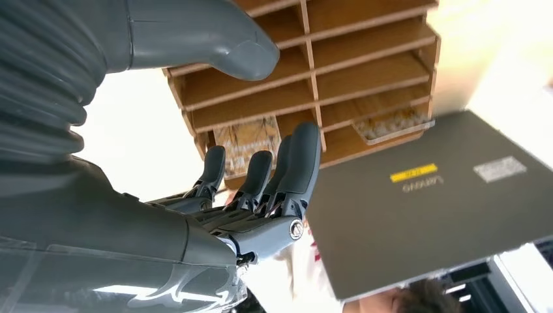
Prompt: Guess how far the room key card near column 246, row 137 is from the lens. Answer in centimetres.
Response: Approx. 23.3 centimetres.

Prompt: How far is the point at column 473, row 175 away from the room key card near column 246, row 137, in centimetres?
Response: Approx. 34.9 centimetres.

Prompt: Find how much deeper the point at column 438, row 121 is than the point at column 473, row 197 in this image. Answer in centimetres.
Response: Approx. 12.0 centimetres.

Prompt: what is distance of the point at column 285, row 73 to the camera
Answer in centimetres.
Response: Approx. 20.8 centimetres.

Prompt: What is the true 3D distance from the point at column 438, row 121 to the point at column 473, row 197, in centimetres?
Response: Approx. 16.9 centimetres.

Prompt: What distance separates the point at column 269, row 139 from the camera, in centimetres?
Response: Approx. 23.3 centimetres.

